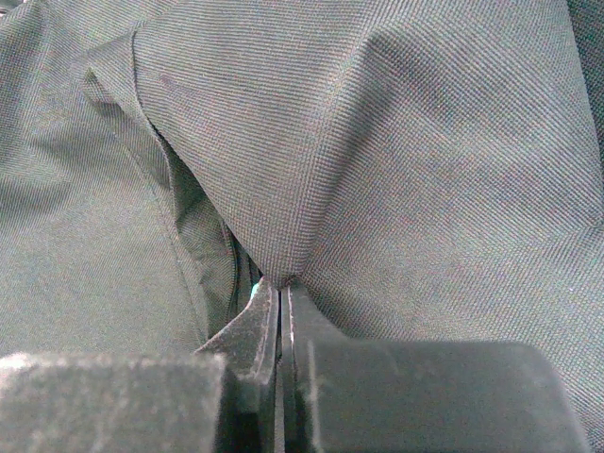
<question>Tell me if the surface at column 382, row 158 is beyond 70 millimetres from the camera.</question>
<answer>yes</answer>
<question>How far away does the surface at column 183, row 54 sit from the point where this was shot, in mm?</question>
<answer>~140 millimetres</answer>
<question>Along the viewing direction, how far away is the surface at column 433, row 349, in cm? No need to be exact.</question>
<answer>~3 centimetres</answer>
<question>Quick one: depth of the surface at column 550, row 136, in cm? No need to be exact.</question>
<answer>~11 centimetres</answer>
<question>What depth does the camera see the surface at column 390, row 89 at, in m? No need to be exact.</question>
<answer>~0.12 metres</answer>
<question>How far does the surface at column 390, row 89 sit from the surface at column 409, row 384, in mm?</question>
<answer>~101 millimetres</answer>
